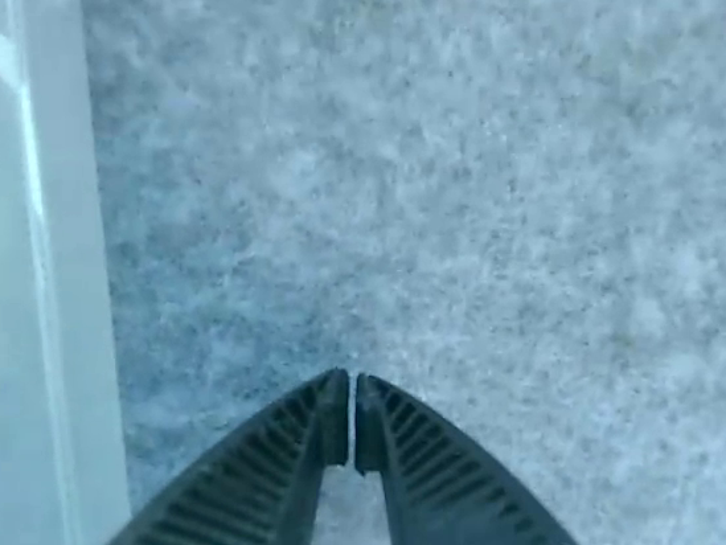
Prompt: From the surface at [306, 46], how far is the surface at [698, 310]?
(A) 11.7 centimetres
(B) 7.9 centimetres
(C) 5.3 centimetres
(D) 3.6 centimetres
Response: A

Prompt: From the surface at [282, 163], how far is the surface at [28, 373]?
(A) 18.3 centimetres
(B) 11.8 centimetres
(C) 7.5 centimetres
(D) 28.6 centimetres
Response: C

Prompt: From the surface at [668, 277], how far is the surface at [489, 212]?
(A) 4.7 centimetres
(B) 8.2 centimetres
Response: A

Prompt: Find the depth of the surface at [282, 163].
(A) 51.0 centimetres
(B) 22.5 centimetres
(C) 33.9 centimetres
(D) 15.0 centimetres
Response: D

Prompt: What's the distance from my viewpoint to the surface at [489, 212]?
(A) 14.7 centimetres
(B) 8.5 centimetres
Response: A

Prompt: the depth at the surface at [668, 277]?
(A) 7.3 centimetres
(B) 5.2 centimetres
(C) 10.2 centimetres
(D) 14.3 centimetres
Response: D

